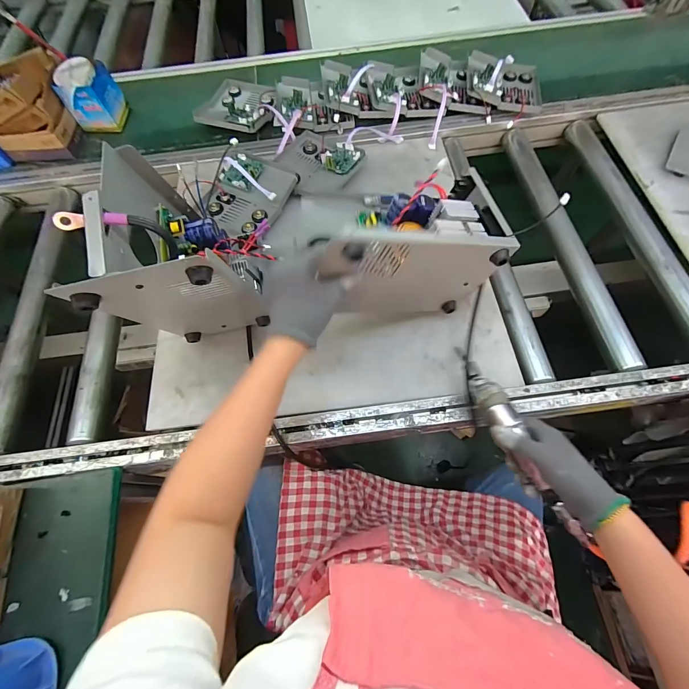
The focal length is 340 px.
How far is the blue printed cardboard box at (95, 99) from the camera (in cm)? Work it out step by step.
Edge pixels: (65, 59), (118, 132)
True span ≈ 20.6 cm
Span in pixels = √((118 − 65)² + (132 − 59)²) = 90 px
Distance from the camera = focal length × true span ÷ span in pixels = 340 × 20.6 ÷ 90 = 77.8 cm
